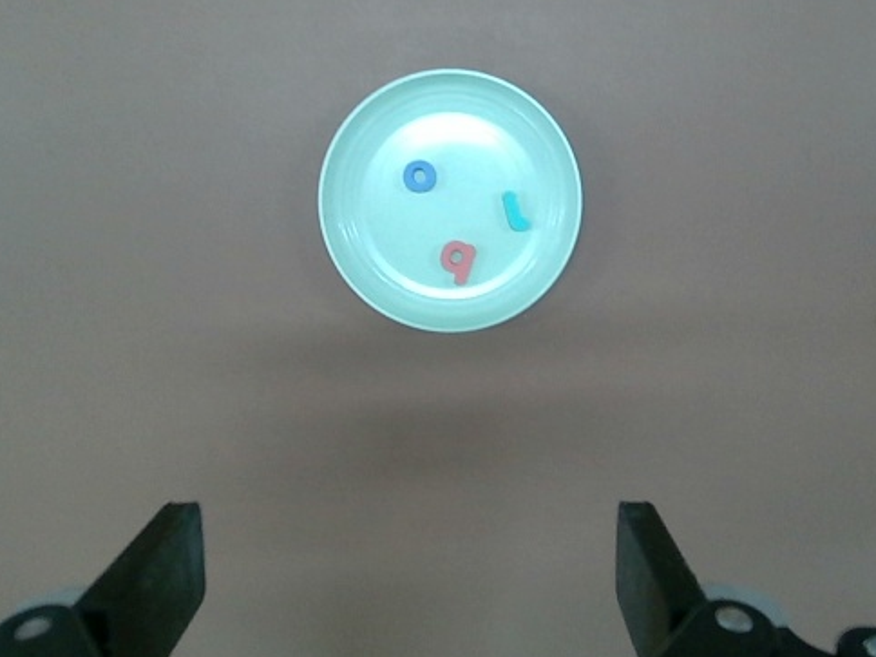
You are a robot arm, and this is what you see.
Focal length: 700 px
Question: What's the left-right and up-down distance between where the gripper is pointing and the green plate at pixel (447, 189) in centimeters? Digits only. Count right and up as positive.
Answer: 0.3, 7.7

Question: How far forward is the green plate, measured from the fingertips along where the gripper points in centimeters? Digits only.
Answer: 39.2

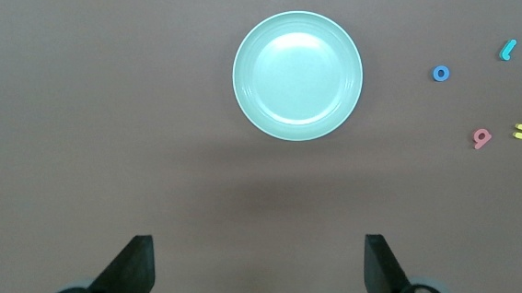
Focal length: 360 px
Question: What's the left-right and up-down distance between where the gripper is pointing and the green plate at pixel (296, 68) in centimeters? Digits only. Count right and up as positive.
Answer: 3.2, 8.7

Question: How far forward is the green plate, measured from the fingertips along where the gripper points in centimeters? Digits only.
Answer: 40.8

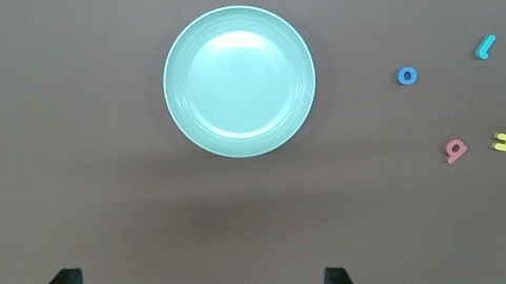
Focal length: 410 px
Question: What's the left-right and up-down distance between where the gripper is pointing and the green plate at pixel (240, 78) in centimeters? Digits only. Positive means right and up.
Answer: 2.3, 8.7

Question: How far forward is the green plate, measured from the fingertips along where the gripper points in centimeters? Digits only.
Answer: 39.7

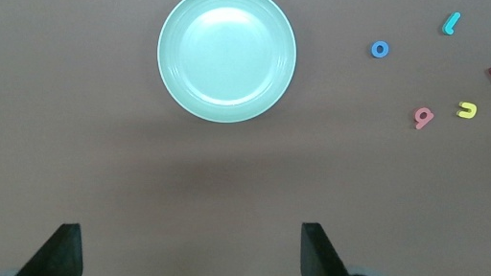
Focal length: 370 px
Question: What's the left-right and up-down distance between where the gripper is pointing and the green plate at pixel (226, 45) in centimeters? Digits only. Count right and up as positive.
Answer: 2.6, 9.4

Question: How far forward is the green plate, measured from the fingertips along where the gripper points in centimeters? Digits only.
Answer: 39.6

